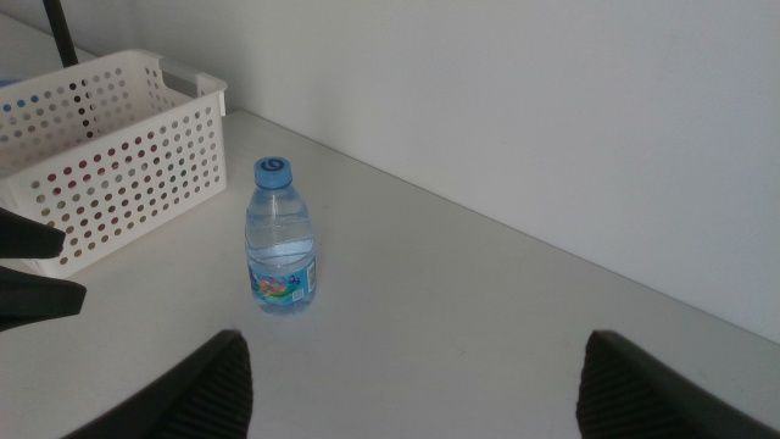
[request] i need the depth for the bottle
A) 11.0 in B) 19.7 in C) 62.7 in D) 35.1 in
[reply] B
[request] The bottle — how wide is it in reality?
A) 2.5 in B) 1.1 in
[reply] A
